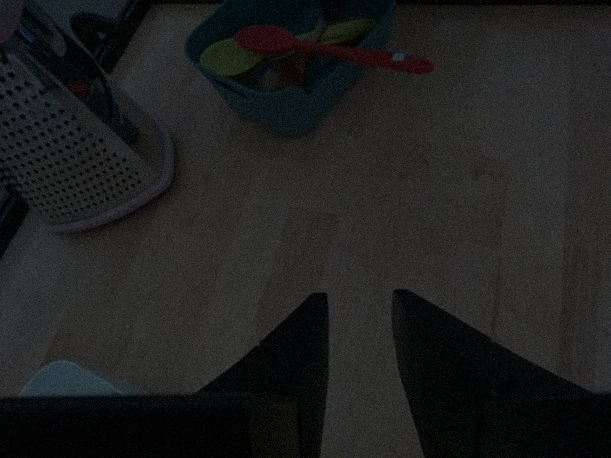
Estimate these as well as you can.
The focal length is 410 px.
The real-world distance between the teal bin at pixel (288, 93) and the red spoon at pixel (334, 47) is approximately 7.2 centimeters.
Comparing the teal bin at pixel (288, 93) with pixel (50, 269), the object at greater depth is pixel (50, 269).
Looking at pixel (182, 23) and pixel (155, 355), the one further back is pixel (182, 23).
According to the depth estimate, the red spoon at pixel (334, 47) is 39.6 centimeters from the camera.
